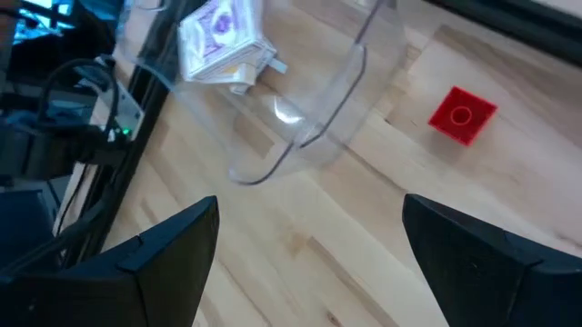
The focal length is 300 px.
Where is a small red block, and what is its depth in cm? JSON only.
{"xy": [464, 113], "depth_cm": 20.6}
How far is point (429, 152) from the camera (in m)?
0.238
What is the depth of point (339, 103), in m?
0.282
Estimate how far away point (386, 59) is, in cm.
25.7
